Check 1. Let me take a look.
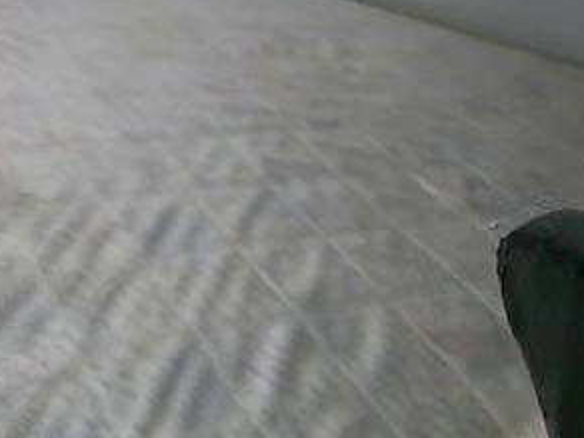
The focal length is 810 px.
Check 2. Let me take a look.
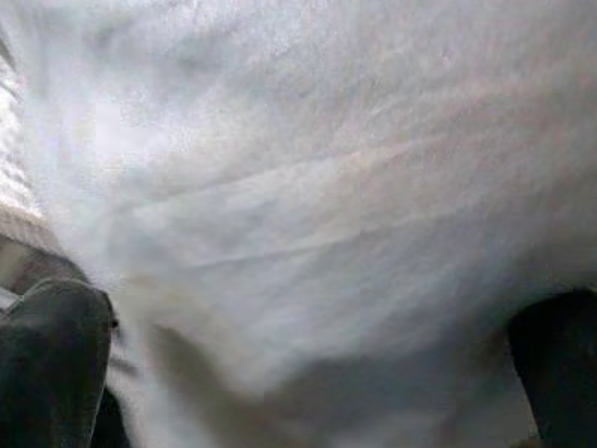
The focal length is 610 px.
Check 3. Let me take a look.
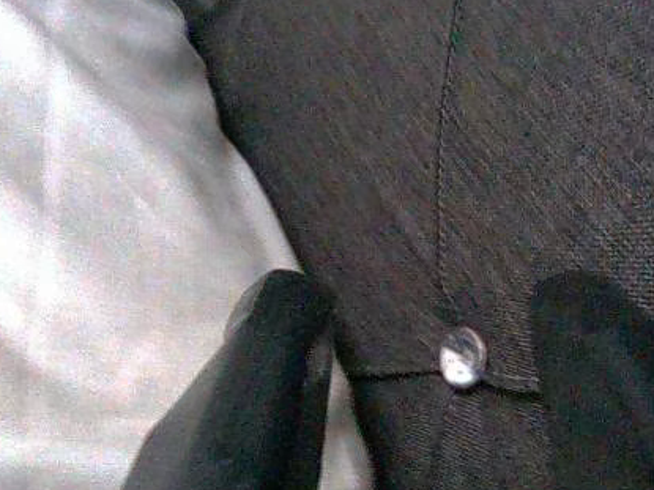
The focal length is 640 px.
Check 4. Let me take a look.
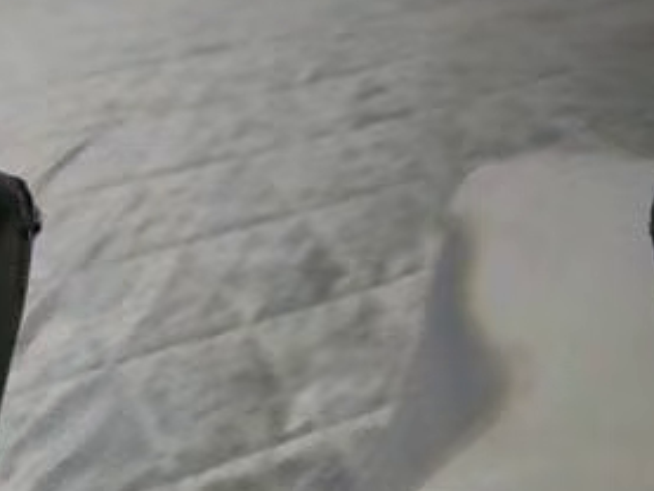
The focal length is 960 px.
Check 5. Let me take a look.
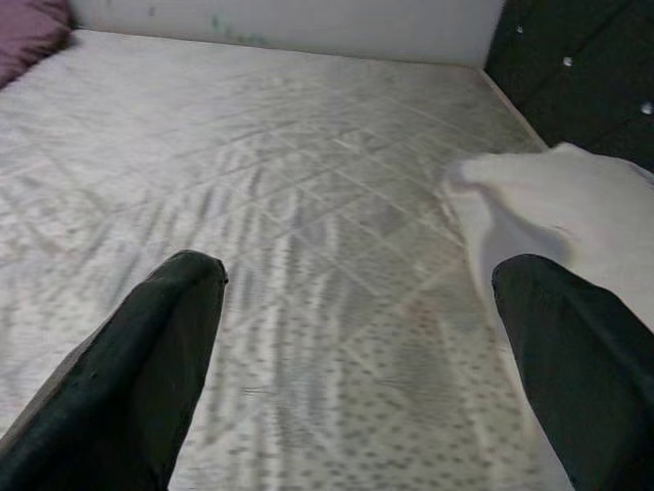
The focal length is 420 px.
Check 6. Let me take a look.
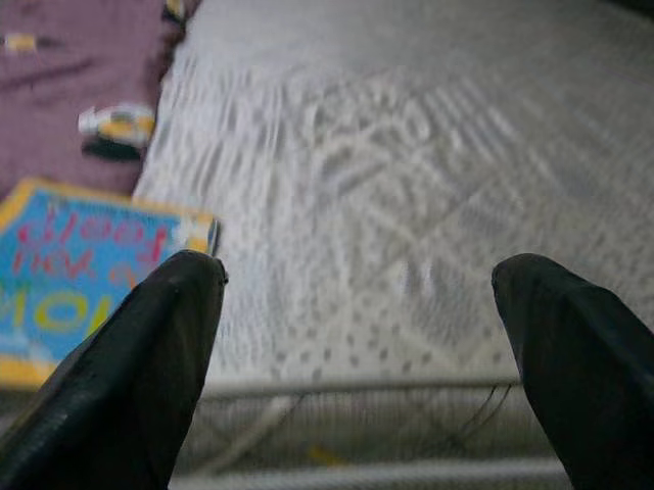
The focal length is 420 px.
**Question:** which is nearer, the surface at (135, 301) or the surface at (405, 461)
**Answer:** the surface at (135, 301)

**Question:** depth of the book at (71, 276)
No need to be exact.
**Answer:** 30 centimeters

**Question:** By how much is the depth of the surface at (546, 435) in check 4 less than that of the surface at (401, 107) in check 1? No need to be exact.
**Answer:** 71 centimeters

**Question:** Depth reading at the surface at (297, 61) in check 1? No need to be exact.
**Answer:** 113 centimeters

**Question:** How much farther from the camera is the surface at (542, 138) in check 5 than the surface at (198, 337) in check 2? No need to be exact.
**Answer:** 85 centimeters

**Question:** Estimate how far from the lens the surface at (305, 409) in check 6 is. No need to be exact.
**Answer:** 27 centimeters

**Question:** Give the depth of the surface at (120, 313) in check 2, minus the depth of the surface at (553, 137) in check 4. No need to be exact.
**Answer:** -75 centimeters

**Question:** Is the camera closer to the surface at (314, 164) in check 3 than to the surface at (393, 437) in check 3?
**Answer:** nope

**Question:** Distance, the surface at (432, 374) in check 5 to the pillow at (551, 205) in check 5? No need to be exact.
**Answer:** 24 centimeters

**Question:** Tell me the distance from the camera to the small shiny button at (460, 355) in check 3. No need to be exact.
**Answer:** 18 centimeters

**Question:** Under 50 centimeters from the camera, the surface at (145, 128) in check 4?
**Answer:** nope

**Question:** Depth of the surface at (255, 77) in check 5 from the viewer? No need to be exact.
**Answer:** 108 centimeters

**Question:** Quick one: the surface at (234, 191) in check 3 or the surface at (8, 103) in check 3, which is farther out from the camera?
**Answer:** the surface at (234, 191) in check 3

